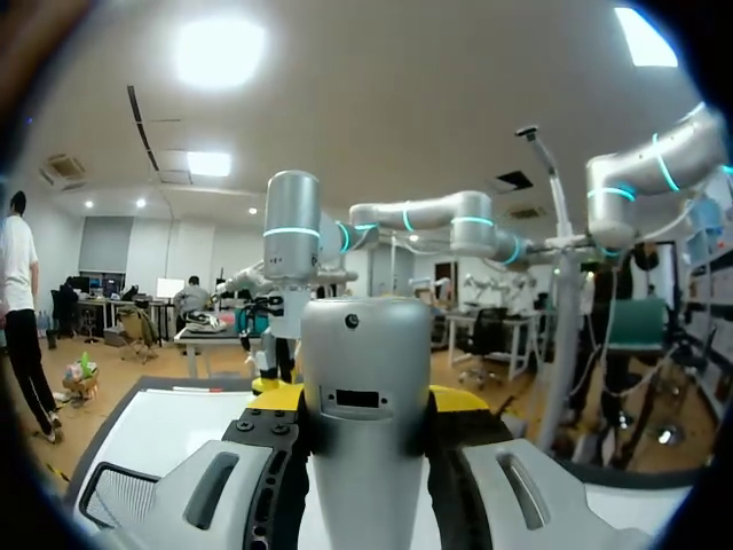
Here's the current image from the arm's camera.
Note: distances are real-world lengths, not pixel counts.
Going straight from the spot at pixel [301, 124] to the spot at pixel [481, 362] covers 3.74 metres.
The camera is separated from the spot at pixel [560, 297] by 0.74 metres.
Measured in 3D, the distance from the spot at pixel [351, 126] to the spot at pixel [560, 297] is 2.26 metres.
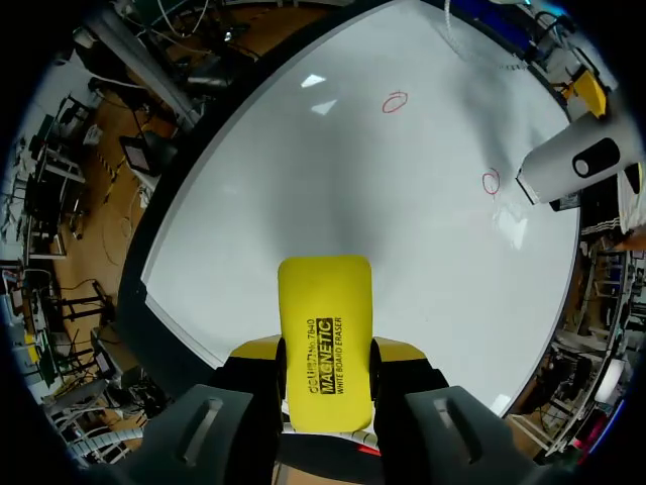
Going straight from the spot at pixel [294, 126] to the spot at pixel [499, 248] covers 0.27 metres.
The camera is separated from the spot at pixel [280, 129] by 0.20 metres.
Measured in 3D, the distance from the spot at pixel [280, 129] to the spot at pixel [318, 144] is 0.05 metres.
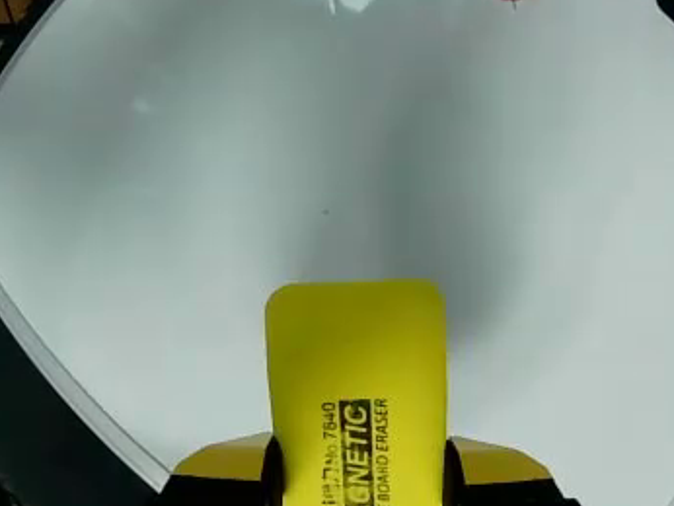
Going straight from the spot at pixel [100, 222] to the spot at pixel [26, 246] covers 0.07 metres.
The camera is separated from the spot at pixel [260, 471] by 0.08 metres.
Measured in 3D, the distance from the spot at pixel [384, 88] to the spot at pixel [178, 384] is 0.18 metres.
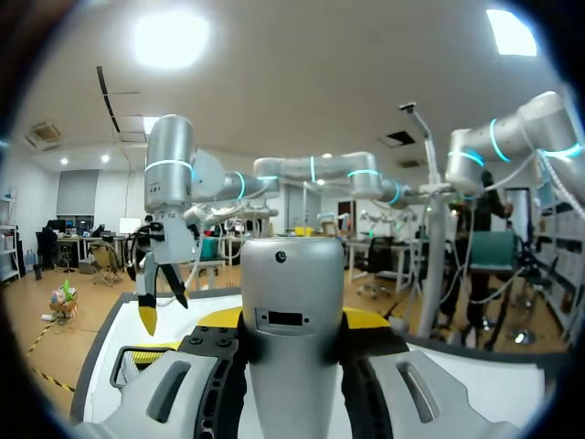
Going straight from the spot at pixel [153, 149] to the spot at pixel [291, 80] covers 2.09 metres.
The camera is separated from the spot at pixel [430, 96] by 1.53 metres.
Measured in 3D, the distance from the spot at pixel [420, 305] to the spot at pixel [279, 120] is 3.33 metres.
